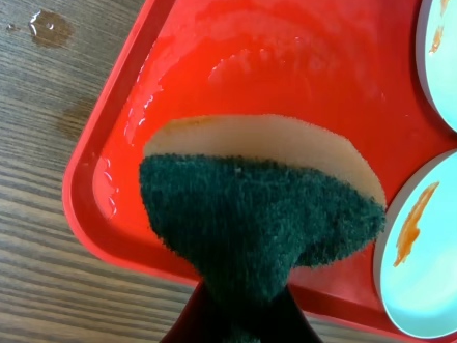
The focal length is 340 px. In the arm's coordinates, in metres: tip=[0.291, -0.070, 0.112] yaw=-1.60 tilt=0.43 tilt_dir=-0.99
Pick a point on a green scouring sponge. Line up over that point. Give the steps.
Green scouring sponge: pixel (257, 218)
Spot straight below the gripper: (173, 170)
Error right in the picture ≈ -0.005 m (as if seen from straight overhead; perspective puts the point's pixel right of the landing spot)
Error up in the picture ≈ 0.027 m (as if seen from straight overhead; perspective puts the point's pixel below the landing spot)
Picture right, in the arm's axes = (cos(yaw), sin(yaw)) = (cos(-1.60), sin(-1.60)) = (-0.029, -1.000)
Picture up, in the arm's axes = (-sin(yaw), cos(yaw)) = (1.000, -0.029)
Move = error right × picture right + error up × picture up = -0.005 × (-0.029, -1.000) + 0.027 × (1.000, -0.029) = (0.027, 0.004) m
Target = tip + move = (0.291, -0.070) + (0.027, 0.004) = (0.318, -0.066) m
Length of the move = √(0.027² + 0.004²) = 0.027 m
Lined up to begin with (within 0.02 m)? 0.027 ≥ 0.02, so no
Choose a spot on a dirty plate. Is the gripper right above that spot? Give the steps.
Dirty plate: pixel (444, 274)
Spot straight below the gripper: (173, 170)
Error right in the picture ≈ 0.258 m
Error up in the picture ≈ -0.126 m
Picture right, in the arm's axes = (cos(yaw), sin(yaw)) = (cos(-1.60), sin(-1.60)) = (-0.029, -1.000)
Picture up, in the arm's axes = (-sin(yaw), cos(yaw)) = (1.000, -0.029)
Move = error right × picture right + error up × picture up = 0.258 × (-0.029, -1.000) + (-0.126) × (1.000, -0.029) = (-0.133, -0.254) m
Target = tip + move = (0.291, -0.070) + (-0.133, -0.254) = (0.158, -0.324) m
Length of the move = √((-0.133)² + (-0.254)²) = 0.287 m
Lined up (within 0.02 m)? 0.287 ≥ 0.02, so no
